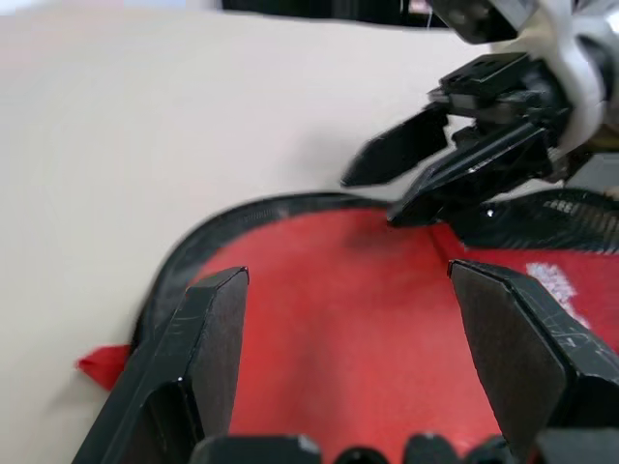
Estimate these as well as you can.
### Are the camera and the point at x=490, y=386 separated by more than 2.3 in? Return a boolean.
True

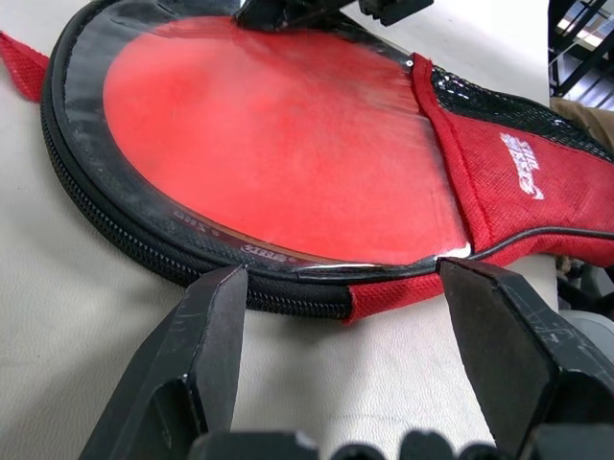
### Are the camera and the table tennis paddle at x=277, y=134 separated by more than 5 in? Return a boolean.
True

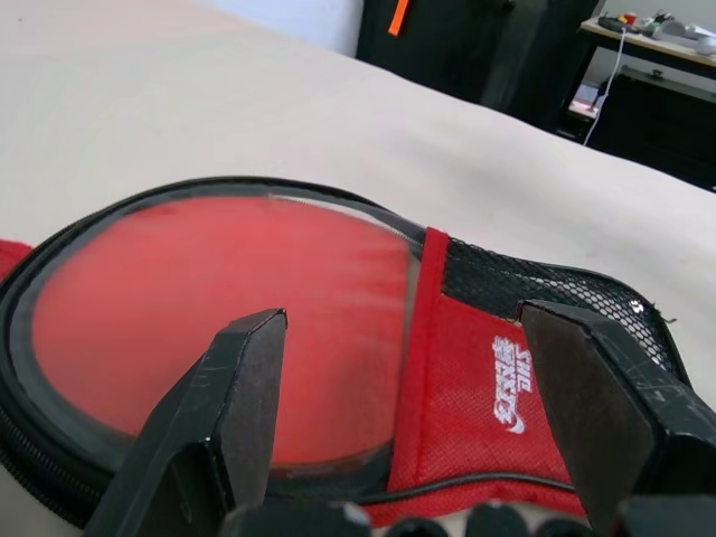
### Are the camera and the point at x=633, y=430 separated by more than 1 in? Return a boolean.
True

